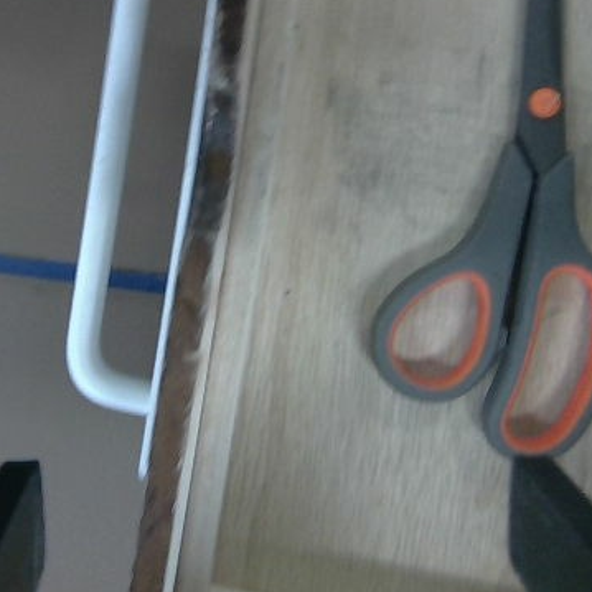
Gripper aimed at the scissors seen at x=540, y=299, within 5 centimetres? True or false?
False.
